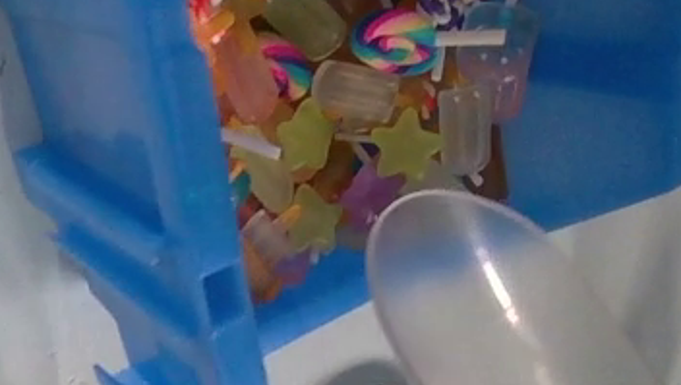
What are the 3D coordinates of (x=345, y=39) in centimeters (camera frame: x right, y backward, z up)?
(0.0, -25.1, 4.3)

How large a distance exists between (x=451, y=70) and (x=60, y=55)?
0.12 metres

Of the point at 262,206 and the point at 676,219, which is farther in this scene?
the point at 676,219

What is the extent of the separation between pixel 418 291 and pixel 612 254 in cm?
25.0

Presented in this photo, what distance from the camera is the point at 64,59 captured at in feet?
0.60

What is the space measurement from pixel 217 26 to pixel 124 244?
72 mm

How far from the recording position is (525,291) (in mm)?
227

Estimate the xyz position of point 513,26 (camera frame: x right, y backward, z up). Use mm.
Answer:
(45, -246, 44)

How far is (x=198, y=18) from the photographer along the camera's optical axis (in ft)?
0.70

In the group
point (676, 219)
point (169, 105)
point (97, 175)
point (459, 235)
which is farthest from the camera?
point (676, 219)

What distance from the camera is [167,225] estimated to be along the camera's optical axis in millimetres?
151

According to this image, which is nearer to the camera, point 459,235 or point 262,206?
point 459,235

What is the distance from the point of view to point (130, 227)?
0.16m

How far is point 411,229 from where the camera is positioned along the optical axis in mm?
217

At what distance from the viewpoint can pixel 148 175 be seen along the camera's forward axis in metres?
0.16

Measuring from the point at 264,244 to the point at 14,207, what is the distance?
76 mm

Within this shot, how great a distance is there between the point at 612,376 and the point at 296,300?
3.51 inches

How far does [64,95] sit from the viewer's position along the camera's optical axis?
0.644 ft

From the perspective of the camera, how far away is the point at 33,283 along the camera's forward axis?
0.25 m

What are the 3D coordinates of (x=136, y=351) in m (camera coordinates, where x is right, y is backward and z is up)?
(-0.056, -0.219, -0.043)

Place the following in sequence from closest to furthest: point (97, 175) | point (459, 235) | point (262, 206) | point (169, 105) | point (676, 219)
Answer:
1. point (169, 105)
2. point (97, 175)
3. point (459, 235)
4. point (262, 206)
5. point (676, 219)

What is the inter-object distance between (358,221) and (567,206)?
62mm

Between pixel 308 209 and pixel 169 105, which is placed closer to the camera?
pixel 169 105
